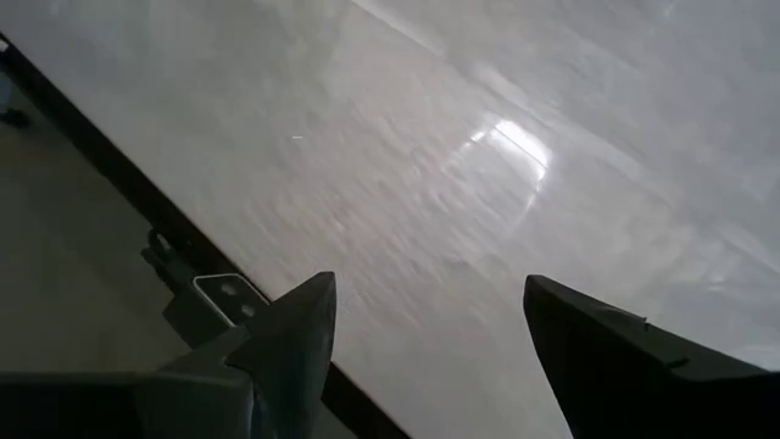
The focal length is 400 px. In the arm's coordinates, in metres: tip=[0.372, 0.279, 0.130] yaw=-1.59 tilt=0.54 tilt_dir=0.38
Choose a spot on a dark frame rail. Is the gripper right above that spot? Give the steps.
Dark frame rail: pixel (146, 201)
Going straight down, the gripper lands at: (460, 281)
Gap right in the picture: about -0.219 m
Gap up in the picture: about 0.053 m
Picture right, in the arm's axes = (cos(yaw), sin(yaw)) = (cos(-1.59), sin(-1.59)) = (-0.019, -1.000)
Picture up, in the arm's axes = (-sin(yaw), cos(yaw)) = (1.000, -0.019)
Move = gap right * picture right + gap up * picture up = -0.219 * (-0.019, -1.000) + 0.053 * (1.000, -0.019) = (0.057, 0.218) m
Target = tip + move = (0.372, 0.279) + (0.057, 0.218) = (0.429, 0.497) m
Length of the move = sqrt(0.057^2 + 0.218^2) = 0.225 m
Lined up (within 0.02 m)? 0.225 >= 0.02, so no
